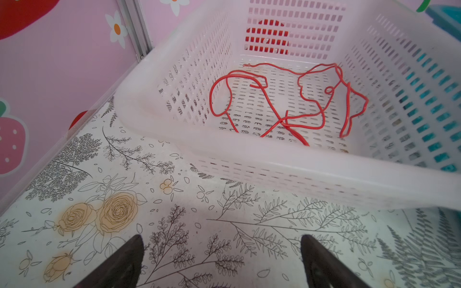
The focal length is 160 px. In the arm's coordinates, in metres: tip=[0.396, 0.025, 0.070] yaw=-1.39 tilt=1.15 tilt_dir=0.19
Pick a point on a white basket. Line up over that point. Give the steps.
White basket: at (397, 57)
Spot straight below the gripper: (223, 260)
Error right in the picture: about 0.207 m
Error up in the picture: about 0.180 m
Picture right, in the arm's axes = (cos(yaw), sin(yaw)) = (cos(-1.39), sin(-1.39)) = (0.180, -0.984)
Picture up, in the arm's axes = (-sin(yaw), cos(yaw)) = (0.984, 0.180)
Move = error right * picture right + error up * picture up = 0.207 * (0.180, -0.984) + 0.180 * (0.984, 0.180) = (0.214, -0.171) m
Goal = tip + move = (0.396, 0.025) + (0.214, -0.171) = (0.610, -0.146) m
Distance to move = sqrt(0.214^2 + (-0.171)^2) = 0.274 m
Lined up before moving (within 0.02 m)? 0.274 >= 0.02, so no
